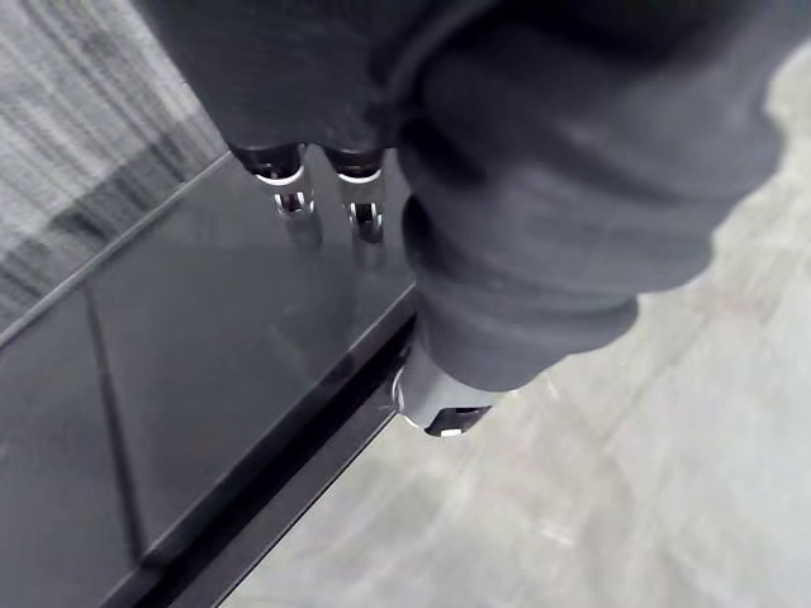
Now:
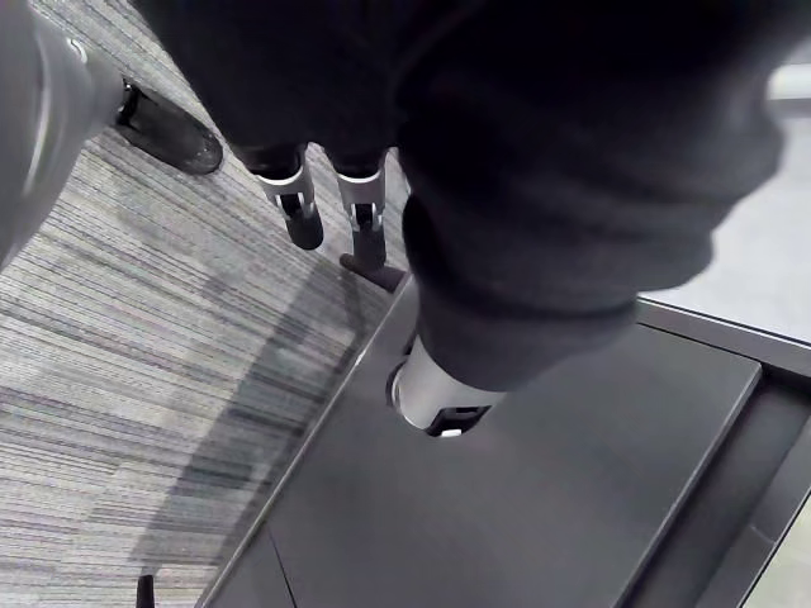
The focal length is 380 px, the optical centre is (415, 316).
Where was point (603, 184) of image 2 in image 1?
on the gripper
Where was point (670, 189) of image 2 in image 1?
on the gripper
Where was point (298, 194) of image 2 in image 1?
on the gripper
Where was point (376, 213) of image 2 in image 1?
on the gripper
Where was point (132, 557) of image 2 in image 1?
out of view
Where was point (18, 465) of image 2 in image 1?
out of view
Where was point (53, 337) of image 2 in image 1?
out of view
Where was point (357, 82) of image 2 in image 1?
on the gripper
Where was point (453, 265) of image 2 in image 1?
on the gripper
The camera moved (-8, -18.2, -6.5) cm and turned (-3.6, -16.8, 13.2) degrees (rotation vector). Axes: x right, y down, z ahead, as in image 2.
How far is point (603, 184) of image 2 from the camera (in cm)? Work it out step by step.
Match in image 1: it moves with the camera, so can't triangulate
Estimated depth ≈ 5.4 cm
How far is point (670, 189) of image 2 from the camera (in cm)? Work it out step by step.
Match in image 1: it moves with the camera, so can't triangulate
Estimated depth ≈ 5.4 cm
